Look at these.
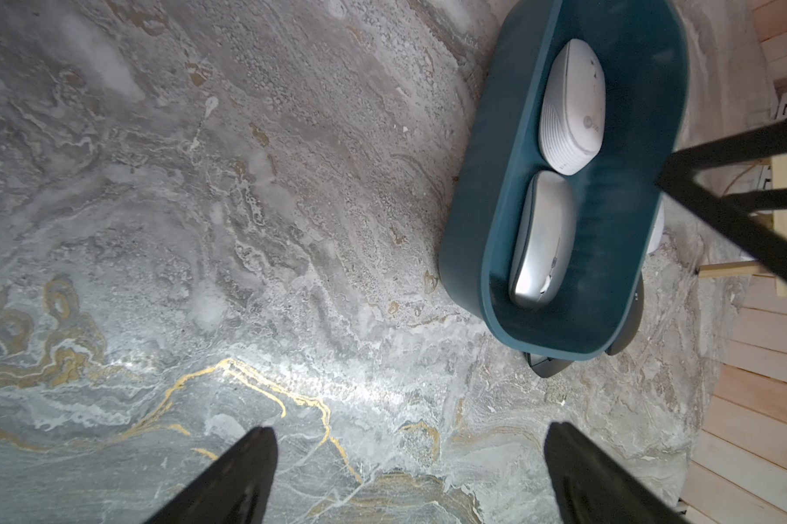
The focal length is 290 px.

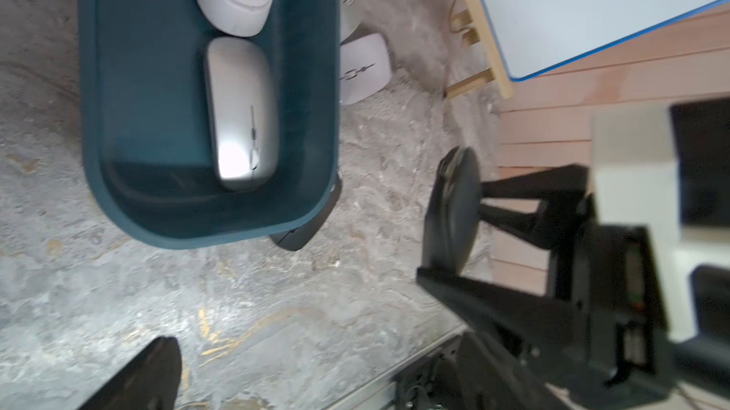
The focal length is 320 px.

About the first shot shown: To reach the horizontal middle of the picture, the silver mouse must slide left.
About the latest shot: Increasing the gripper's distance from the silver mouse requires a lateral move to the right.
